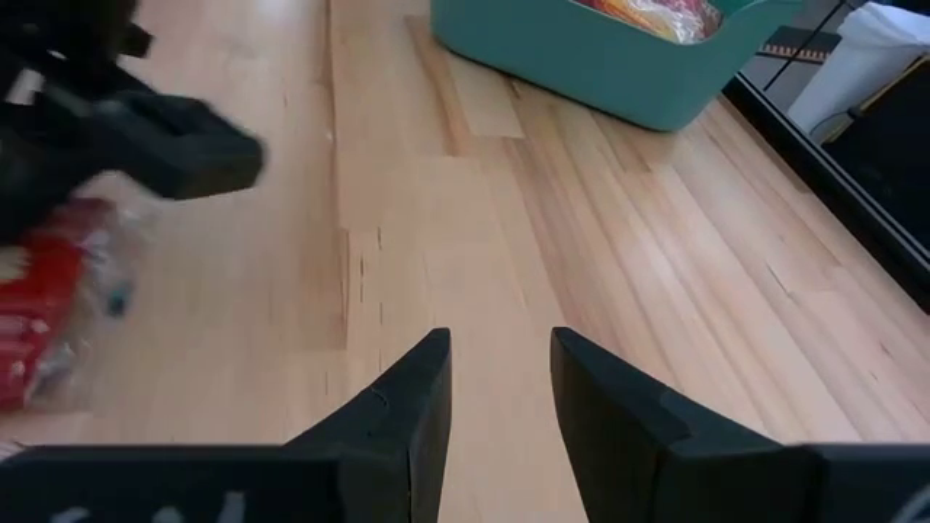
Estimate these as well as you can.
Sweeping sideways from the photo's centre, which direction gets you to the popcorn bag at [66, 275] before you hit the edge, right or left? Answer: Left.
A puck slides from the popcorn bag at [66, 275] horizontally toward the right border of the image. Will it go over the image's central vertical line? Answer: Yes.
